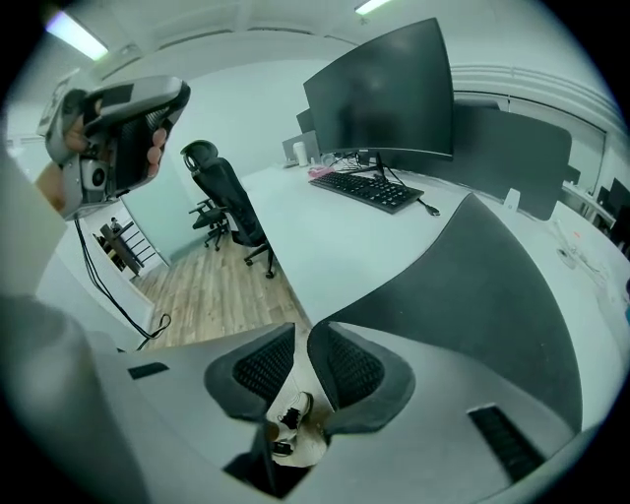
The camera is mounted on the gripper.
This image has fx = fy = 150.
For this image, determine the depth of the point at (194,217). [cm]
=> 210.4 cm.
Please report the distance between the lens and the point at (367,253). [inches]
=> 9.1 in.
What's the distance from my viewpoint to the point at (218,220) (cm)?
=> 177.9 cm.
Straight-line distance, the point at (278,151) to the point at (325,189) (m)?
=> 2.260 m.
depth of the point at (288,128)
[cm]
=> 204.9 cm.
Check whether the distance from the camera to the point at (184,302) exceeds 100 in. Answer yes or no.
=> No.
